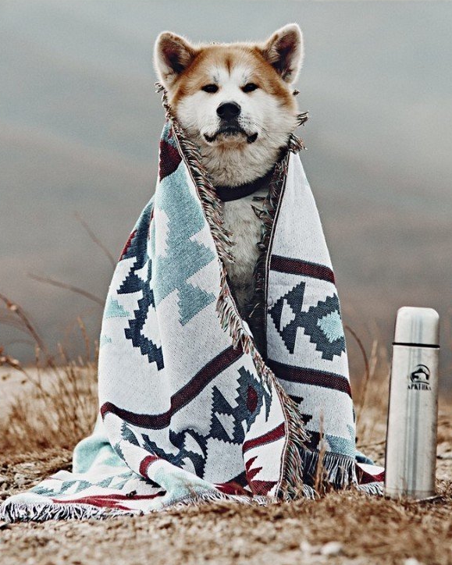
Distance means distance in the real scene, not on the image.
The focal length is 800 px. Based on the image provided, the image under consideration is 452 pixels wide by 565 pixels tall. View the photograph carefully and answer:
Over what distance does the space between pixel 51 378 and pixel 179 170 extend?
91.0 inches

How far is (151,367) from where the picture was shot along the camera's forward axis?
3.83 metres

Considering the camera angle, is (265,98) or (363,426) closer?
(265,98)

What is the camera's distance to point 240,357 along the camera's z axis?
11.6 ft

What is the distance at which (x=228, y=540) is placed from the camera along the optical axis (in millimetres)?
2529

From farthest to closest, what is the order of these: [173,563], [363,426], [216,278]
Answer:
[363,426]
[216,278]
[173,563]

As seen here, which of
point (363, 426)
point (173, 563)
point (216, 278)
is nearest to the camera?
point (173, 563)

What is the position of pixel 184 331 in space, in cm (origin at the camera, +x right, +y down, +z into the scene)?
(-18, 22, 359)

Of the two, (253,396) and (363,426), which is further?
(363,426)

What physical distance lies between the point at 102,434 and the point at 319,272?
1.37 meters

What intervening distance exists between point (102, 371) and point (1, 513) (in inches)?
32.2

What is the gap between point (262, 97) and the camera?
363cm

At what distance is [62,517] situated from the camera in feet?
10.8

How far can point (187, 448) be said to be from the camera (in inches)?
143

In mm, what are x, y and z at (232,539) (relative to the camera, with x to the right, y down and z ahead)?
(20, 801, 2531)

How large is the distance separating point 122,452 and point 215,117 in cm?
158

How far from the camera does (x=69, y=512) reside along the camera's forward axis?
3296 mm

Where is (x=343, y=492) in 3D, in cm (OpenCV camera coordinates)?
(45, 80, 309)

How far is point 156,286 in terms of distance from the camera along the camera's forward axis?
3.65 metres

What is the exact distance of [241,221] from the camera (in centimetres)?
363

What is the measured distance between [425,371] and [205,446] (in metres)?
1.18

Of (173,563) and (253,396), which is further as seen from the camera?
(253,396)

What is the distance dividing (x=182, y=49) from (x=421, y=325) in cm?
174
